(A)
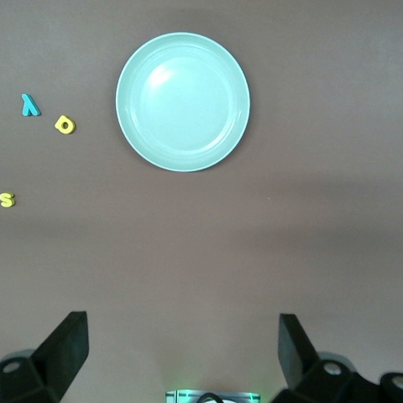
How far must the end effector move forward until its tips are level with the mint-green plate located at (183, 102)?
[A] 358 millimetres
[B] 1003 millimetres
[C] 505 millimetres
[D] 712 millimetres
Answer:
A
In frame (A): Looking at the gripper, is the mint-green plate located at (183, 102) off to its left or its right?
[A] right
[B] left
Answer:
B
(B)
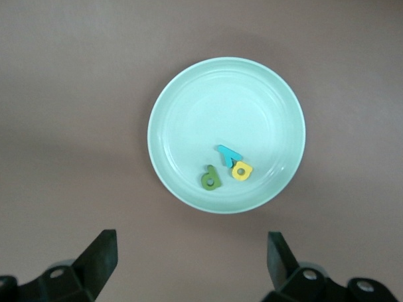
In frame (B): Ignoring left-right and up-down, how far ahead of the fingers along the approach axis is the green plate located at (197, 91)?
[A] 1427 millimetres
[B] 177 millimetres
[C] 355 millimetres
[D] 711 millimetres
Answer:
B
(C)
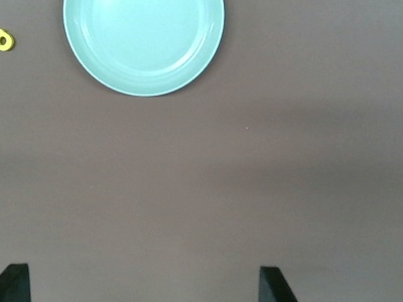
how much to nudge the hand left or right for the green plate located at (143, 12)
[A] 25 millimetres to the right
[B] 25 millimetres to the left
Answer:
B
